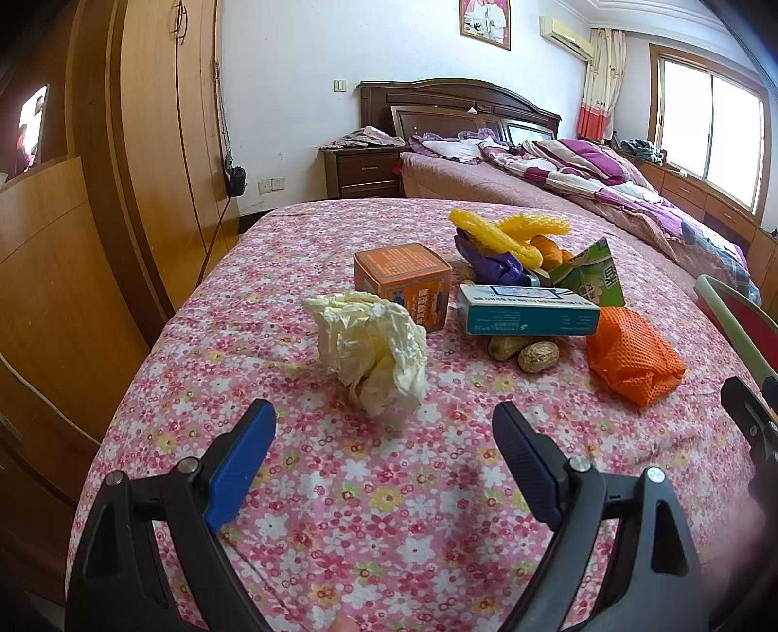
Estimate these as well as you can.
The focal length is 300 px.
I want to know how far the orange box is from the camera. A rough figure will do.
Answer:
16 centimetres
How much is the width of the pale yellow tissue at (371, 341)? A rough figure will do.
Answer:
5 centimetres
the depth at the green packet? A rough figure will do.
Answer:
19 centimetres
